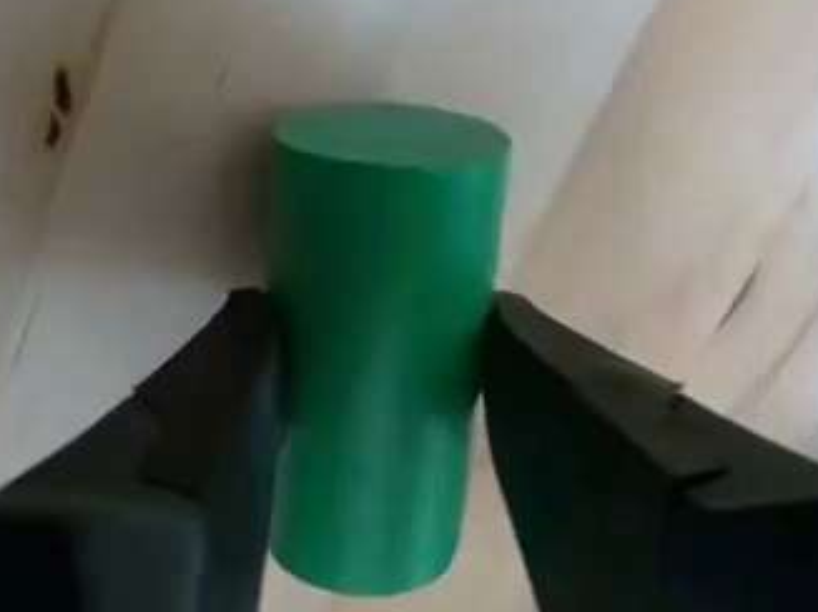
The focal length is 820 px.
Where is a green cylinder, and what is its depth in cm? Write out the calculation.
Pixel: (387, 169)
Endpoints: (290, 346), (478, 352)
Span in pixels = sqrt((478 - 290)**2 + (352 - 346)**2) = 188 px
Physical span ~ 2.0 cm
Distance = focal length * physical span / span in pixels = 820 * 2.0 / 188 = 8.7 cm
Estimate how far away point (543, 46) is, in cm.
11.8
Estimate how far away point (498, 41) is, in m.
0.116
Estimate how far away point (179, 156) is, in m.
0.111
